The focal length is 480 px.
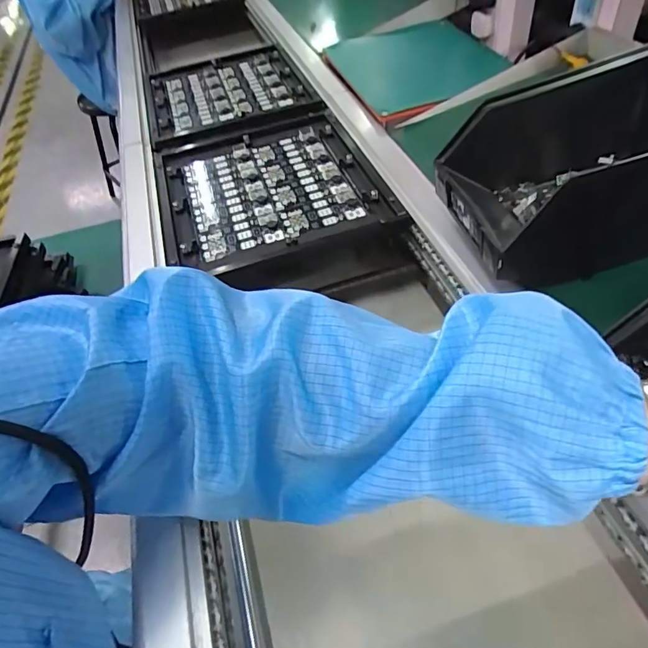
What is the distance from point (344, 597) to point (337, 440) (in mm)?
223

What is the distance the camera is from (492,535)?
40.2 centimetres

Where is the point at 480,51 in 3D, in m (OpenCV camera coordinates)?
(0.276, -0.480, 0.845)

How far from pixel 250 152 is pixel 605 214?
475mm

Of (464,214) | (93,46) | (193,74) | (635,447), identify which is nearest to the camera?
(635,447)

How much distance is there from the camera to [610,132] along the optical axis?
0.501 m

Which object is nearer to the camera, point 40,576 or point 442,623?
point 40,576

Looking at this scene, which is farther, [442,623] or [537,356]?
[442,623]

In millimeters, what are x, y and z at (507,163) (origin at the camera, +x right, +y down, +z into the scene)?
(205, -179, 535)

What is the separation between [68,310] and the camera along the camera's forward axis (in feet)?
0.825

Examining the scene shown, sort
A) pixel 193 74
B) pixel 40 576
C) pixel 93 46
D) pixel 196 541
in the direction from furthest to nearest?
pixel 93 46, pixel 193 74, pixel 196 541, pixel 40 576

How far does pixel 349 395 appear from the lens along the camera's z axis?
249mm

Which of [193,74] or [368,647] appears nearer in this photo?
[368,647]

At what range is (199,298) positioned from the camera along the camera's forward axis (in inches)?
10.44

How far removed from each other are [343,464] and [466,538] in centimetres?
21.6

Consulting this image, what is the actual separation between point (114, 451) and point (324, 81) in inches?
30.17

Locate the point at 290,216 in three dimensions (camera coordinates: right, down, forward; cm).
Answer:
(-4.1, -13.1, 58.3)

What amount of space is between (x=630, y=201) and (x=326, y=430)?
1.044 feet

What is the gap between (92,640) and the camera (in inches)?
10.50

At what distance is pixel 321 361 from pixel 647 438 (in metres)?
0.153

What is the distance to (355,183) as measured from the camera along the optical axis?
0.613 meters

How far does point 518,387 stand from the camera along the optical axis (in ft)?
0.686

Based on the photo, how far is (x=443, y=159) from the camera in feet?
1.604
